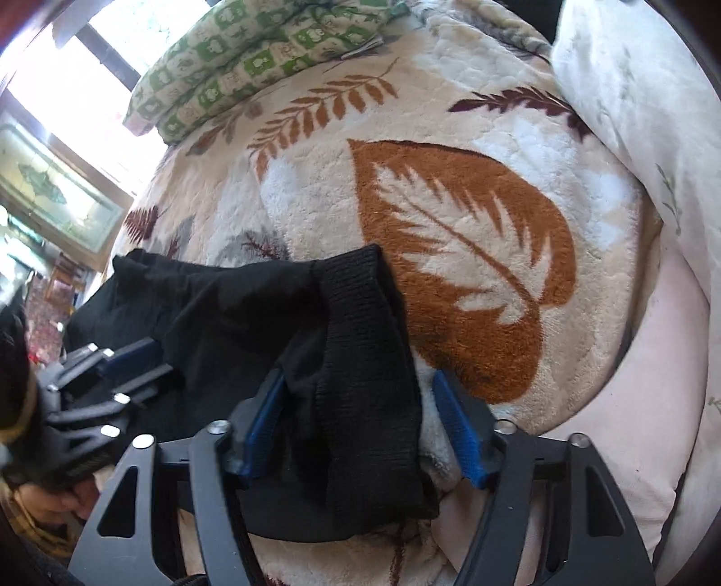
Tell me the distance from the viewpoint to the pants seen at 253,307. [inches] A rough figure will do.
5

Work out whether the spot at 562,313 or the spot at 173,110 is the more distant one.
spot at 173,110

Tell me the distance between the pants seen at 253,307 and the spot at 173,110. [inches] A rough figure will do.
17

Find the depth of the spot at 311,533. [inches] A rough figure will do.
4

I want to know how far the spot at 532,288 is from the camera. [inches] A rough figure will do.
4

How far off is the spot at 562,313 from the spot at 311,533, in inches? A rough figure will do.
6

